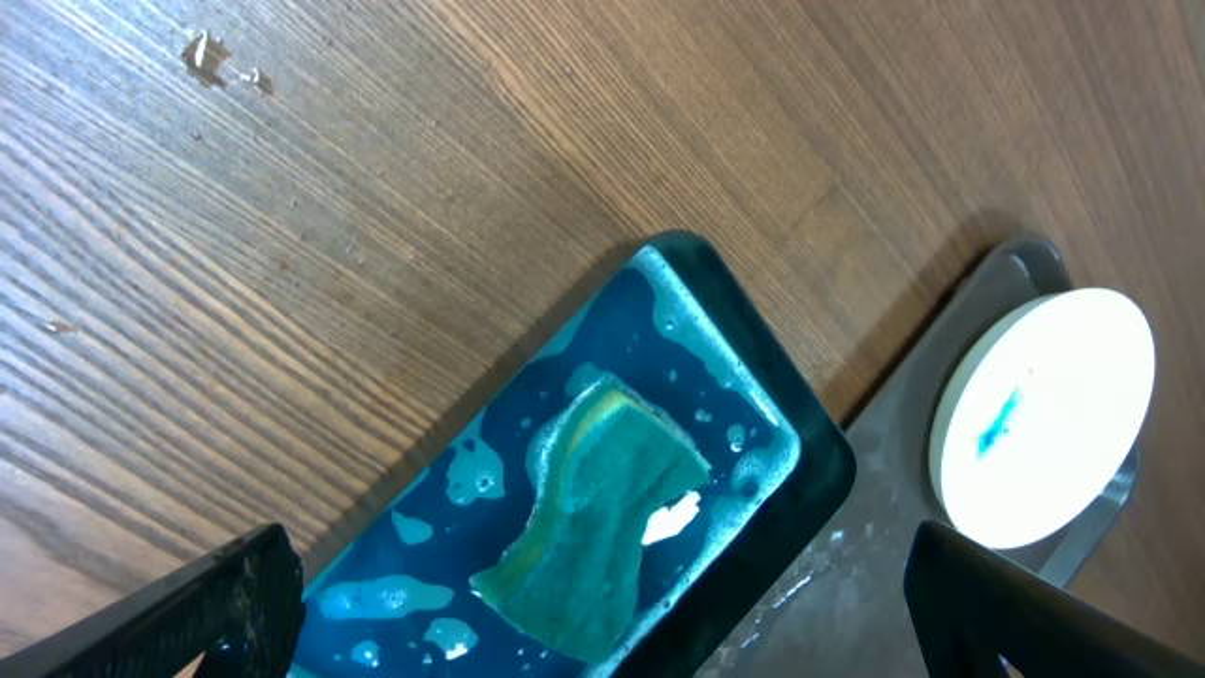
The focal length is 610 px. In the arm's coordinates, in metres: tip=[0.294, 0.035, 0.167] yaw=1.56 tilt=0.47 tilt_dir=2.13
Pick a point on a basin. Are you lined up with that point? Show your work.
Basin: pixel (697, 300)
Going straight down, the gripper lands at: (435, 336)
Error right in the image ≈ 0.124 m
Error up in the image ≈ 0.009 m
Image right, in the arm's axes = (cos(yaw), sin(yaw)) = (cos(1.56), sin(1.56)) = (0.011, 1.000)
Image up, in the arm's axes = (-sin(yaw), cos(yaw)) = (-1.000, 0.011)
Move = error right × image right + error up × image up = 0.124 × (0.011, 1.000) + 0.009 × (-1.000, 0.011) = (-0.008, 0.124) m
New position = tip + move = (0.294, 0.035) + (-0.008, 0.124) = (0.286, 0.159) m
Distance to move = √((-0.008)² + 0.124²) = 0.124 m
Lined up (within 0.02 m)? 0.124 ≥ 0.02, so no
